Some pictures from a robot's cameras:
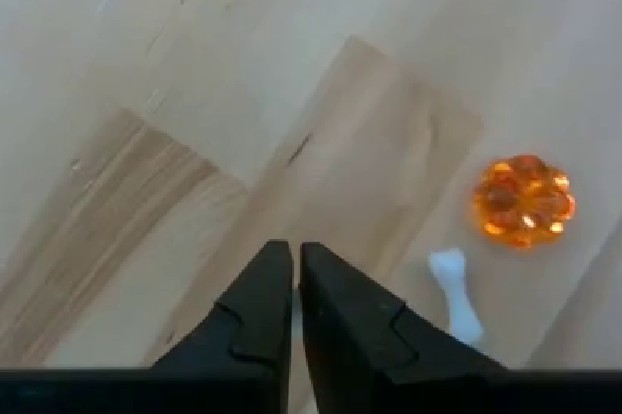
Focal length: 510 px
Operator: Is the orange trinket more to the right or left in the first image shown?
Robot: Right
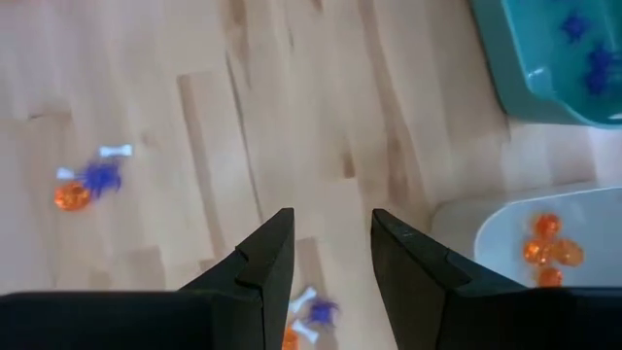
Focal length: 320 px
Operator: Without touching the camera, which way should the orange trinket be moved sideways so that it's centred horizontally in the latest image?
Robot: Right
